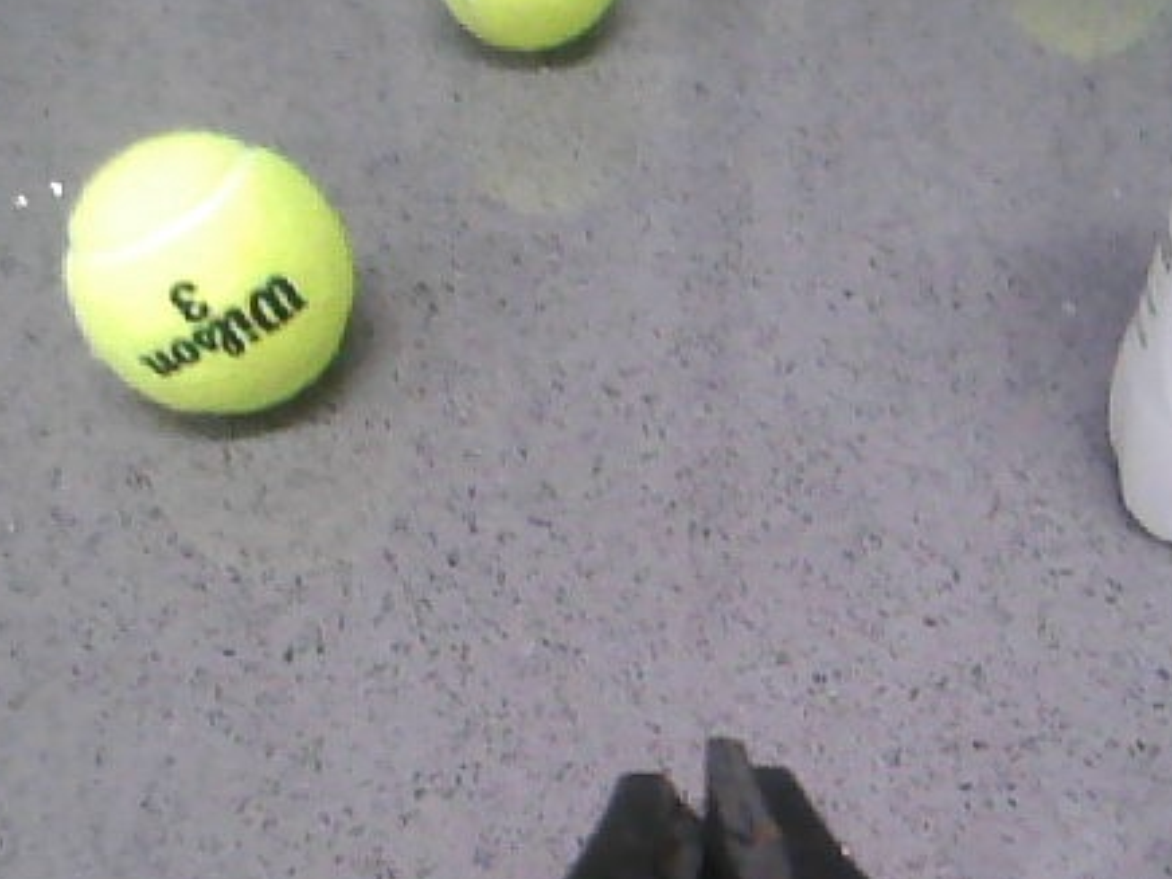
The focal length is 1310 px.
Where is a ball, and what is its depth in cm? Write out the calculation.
Pixel: (208, 270)
Endpoints: (209, 133), (209, 412)
Size in the image = 412 - 133 = 279 px
True size ~ 6.7 cm
Depth = focal length * true size / size in the image = 1310 * 6.7 / 279 = 31.5 cm
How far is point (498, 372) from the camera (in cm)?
36.5
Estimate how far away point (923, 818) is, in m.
0.28
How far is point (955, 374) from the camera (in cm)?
36.3
